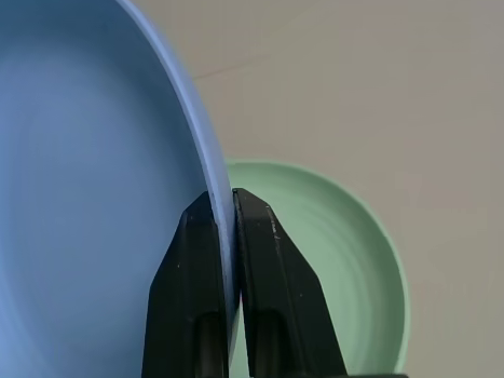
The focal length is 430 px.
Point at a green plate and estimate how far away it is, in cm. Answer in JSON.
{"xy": [345, 244], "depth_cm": 23.4}
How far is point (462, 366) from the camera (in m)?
0.186
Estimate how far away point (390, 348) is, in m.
0.194
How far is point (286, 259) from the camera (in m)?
0.096
